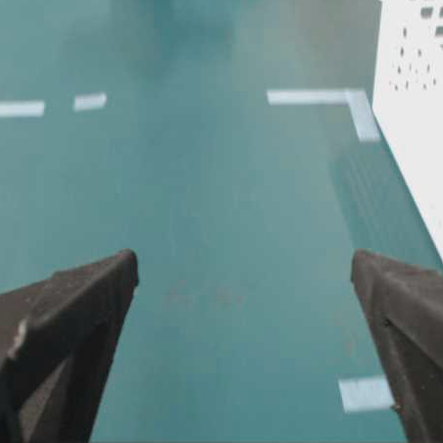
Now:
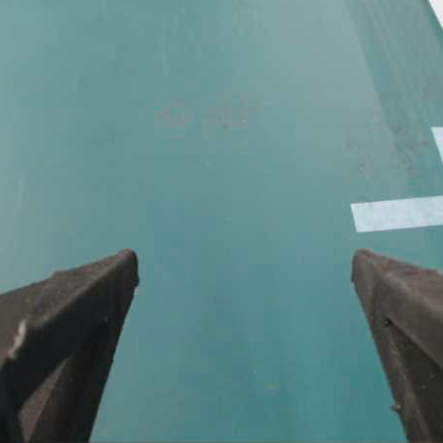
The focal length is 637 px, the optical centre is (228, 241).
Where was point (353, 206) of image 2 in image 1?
[341, 387]
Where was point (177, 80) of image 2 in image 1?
[183, 263]
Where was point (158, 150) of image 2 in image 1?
[166, 332]
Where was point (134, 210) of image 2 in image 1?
[144, 392]
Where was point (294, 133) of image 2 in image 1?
[288, 315]
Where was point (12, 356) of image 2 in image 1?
on the gripper
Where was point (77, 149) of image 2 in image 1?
hidden
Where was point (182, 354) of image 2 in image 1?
out of view
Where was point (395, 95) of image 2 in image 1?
hidden
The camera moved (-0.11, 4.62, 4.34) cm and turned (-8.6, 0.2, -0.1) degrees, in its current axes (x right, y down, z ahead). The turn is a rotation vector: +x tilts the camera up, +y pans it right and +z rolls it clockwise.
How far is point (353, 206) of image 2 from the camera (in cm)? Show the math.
In image 1: (341, 387)
Lens distortion: small
Without the rotation = (341, 387) rotated by (8.6, -0.2, 0.1) degrees = (336, 289)
Shift in y = 289 − 206 = 83 px
Pixels from centre = 289 − 241 = 48 px
Depth = (focal length × move down − pixels from centre × move ahead) / shift = (637 × 4.62 − 48 × 4.34) / 83 = (2942.94 − 208.32) / 83 = 2734.62 / 83 = 32.9 cm
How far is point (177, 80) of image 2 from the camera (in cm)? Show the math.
In image 1: (183, 263)
Lens distortion: small
Without the rotation = (183, 263) rotated by (8.6, -0.2, 0.1) degrees = (181, 167)
Shift in y = 167 − 80 = 87 px
Pixels from centre = 167 − 241 = -74 px
Depth = (focal length × move down − pixels from centre × move ahead) / shift = (637 × 4.62 − (-74) × 4.34) / 87 = (2942.94 − (-321.16)) / 87 = 3264.1 / 87 = 37.5 cm
